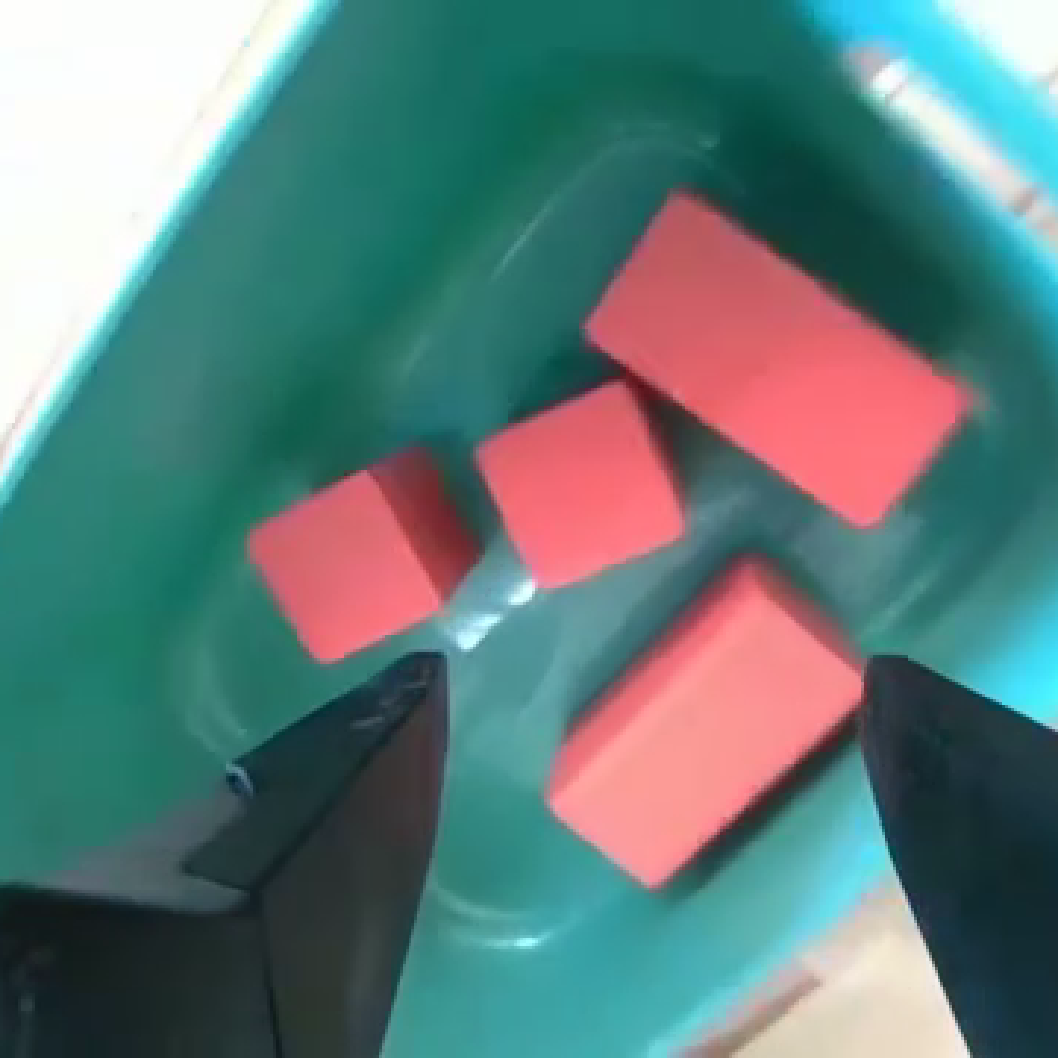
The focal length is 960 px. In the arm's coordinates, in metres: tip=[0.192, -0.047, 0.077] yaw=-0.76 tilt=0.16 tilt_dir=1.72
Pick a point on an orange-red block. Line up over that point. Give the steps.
Orange-red block: pixel (365, 556)
Going straight down, the gripper lands at: (692, 519)
Offset right in the picture ≈ -0.060 m
Offset up in the picture ≈ -0.002 m
Picture right, in the arm's axes = (cos(yaw), sin(yaw)) = (cos(-0.76), sin(-0.76)) = (0.725, -0.689)
Picture up, in the arm's axes = (-sin(yaw), cos(yaw)) = (0.689, 0.725)
Move = offset right × picture right + offset up × picture up = -0.060 × (0.725, -0.689) + (-0.002) × (0.689, 0.725) = (-0.045, 0.040) m
New position = tip + move = (0.192, -0.047) + (-0.045, 0.040) = (0.147, -0.007) m
Distance to move = √((-0.045)² + 0.040²) = 0.060 m
Already lined up (within 0.02 m)? 0.060 ≥ 0.02, so no
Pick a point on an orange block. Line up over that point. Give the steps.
Orange block: pixel (739, 692)
Going straight down, the gripper lands at: (692, 519)
Offset right in the picture ≈ 0.009 m
Offset up in the picture ≈ -0.026 m
Picture right, in the arm's axes = (cos(yaw), sin(yaw)) = (cos(-0.76), sin(-0.76)) = (0.725, -0.689)
Picture up, in the arm's axes = (-sin(yaw), cos(yaw)) = (0.689, 0.725)
Move = offset right × picture right + offset up × picture up = 0.009 × (0.725, -0.689) + (-0.026) × (0.689, 0.725) = (-0.011, -0.025) m
New position = tip + move = (0.192, -0.047) + (-0.011, -0.025) = (0.181, -0.072) m
Distance to move = √((-0.011)² + (-0.025)²) = 0.027 m
Already lined up (within 0.02 m)? 0.027 ≥ 0.02, so no
